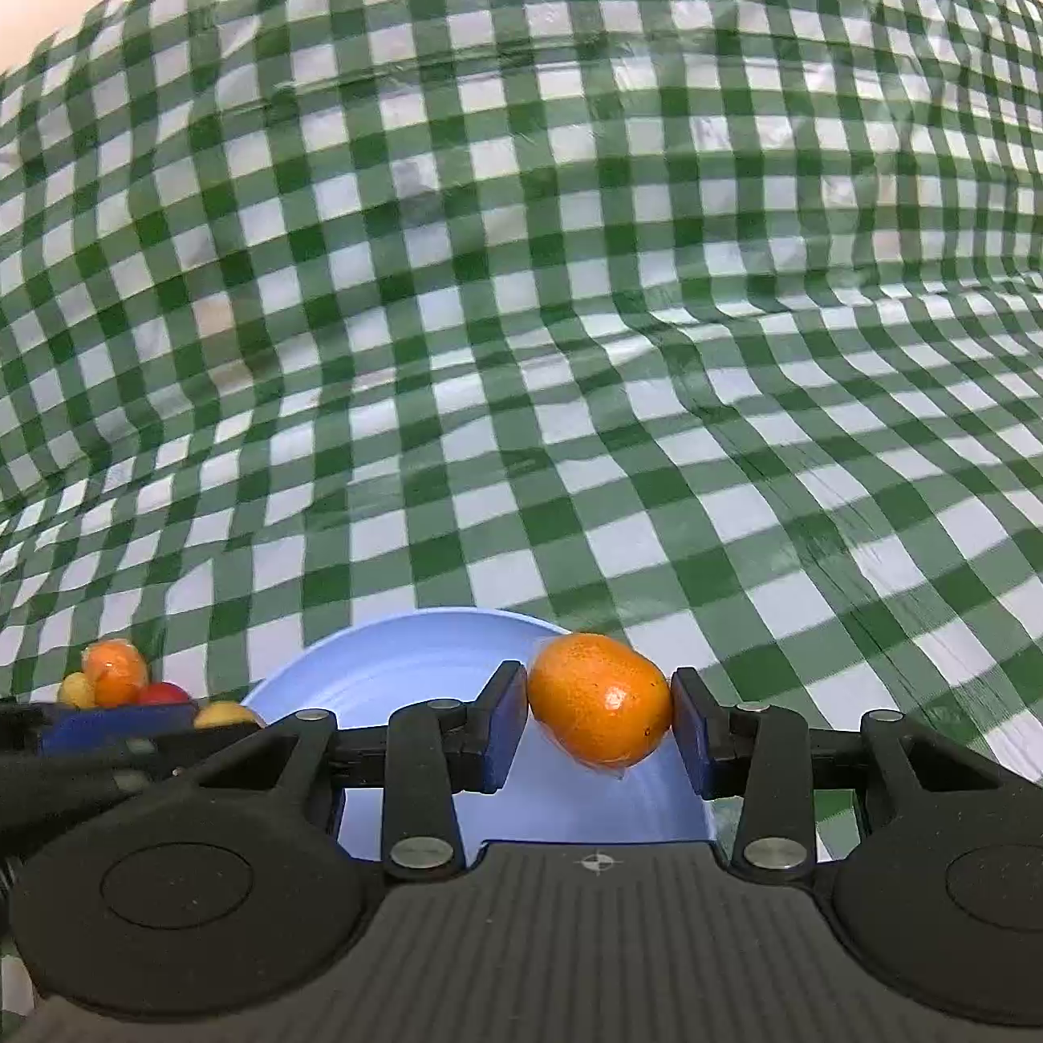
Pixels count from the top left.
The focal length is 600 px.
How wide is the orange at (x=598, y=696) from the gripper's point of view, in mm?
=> Probably around 35 mm.
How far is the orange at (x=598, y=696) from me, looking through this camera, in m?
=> Depth: 0.128 m.
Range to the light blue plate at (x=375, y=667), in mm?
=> I'd say 240 mm.
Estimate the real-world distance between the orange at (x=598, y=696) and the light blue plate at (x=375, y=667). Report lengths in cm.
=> It comes to 14.9 cm.
